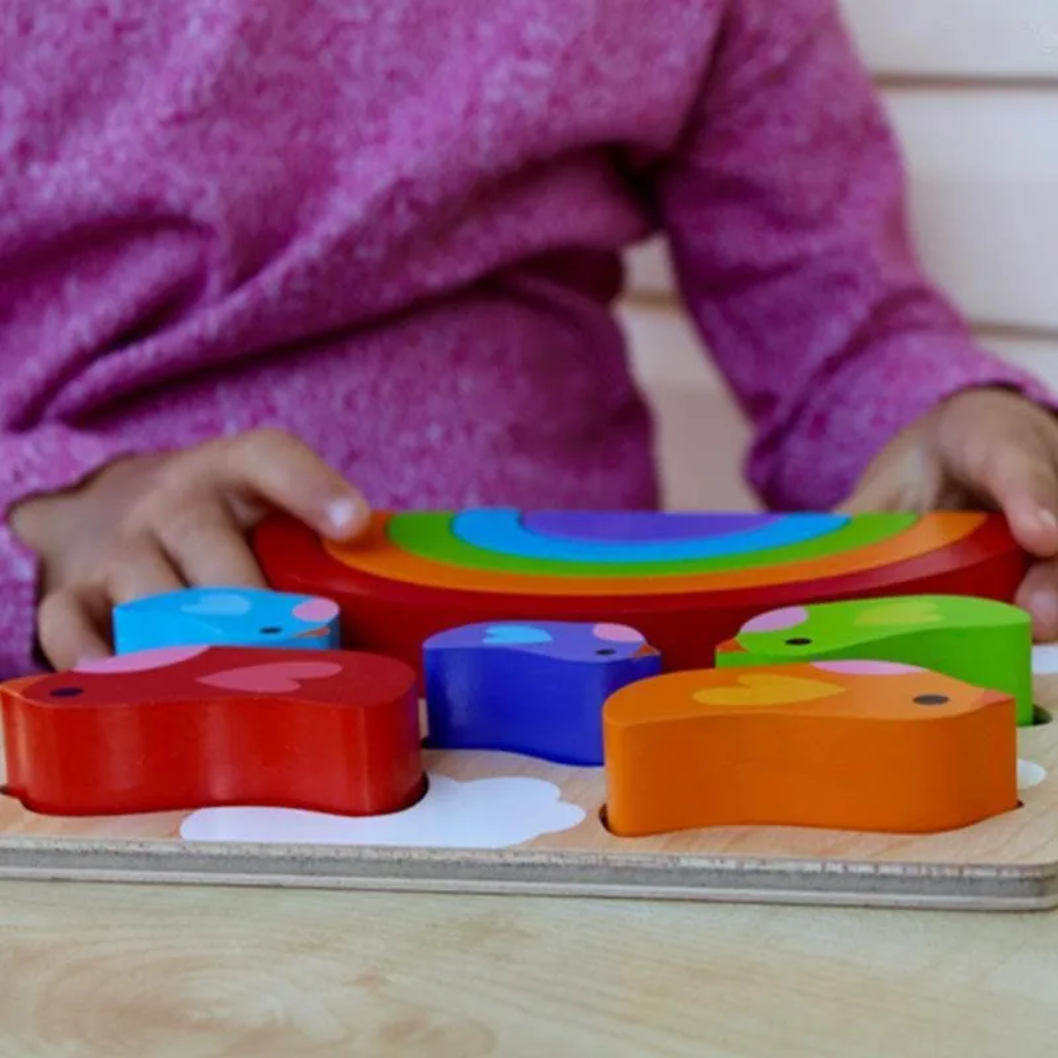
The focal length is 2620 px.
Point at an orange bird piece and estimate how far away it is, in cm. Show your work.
Location: (810, 749)
Edges: (607, 753), (1016, 749)
Apparent size = sqrt((1016 - 607)**2 + (753 - 749)**2) = 409 px
True size ~ 7.3 cm
Distance = focal length * true size / apparent size = 2620 * 7.3 / 409 = 46.8 cm
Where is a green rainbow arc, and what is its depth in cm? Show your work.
Location: (466, 556)
Edges: (394, 544), (914, 524)
Apparent size = sqrt((914 - 394)**2 + (544 - 524)**2) = 520 px
True size ~ 11.7 cm
Distance = focal length * true size / apparent size = 2620 * 11.7 / 520 = 58.9 cm
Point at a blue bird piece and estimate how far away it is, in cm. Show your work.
Location: (529, 685)
Edges: (426, 698), (659, 669)
Apparent size = sqrt((659 - 426)**2 + (698 - 669)**2) = 235 px
True size ~ 4.6 cm
Distance = focal length * true size / apparent size = 2620 * 4.6 / 235 = 51.3 cm
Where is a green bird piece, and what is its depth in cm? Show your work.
Location: (899, 640)
Edges: (722, 643), (1032, 648)
Apparent size = sqrt((1032 - 722)**2 + (648 - 643)**2) = 310 px
True size ~ 6.1 cm
Distance = focal length * true size / apparent size = 2620 * 6.1 / 310 = 51.6 cm
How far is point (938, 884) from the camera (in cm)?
45.6
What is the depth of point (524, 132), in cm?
68.9
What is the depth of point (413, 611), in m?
0.551
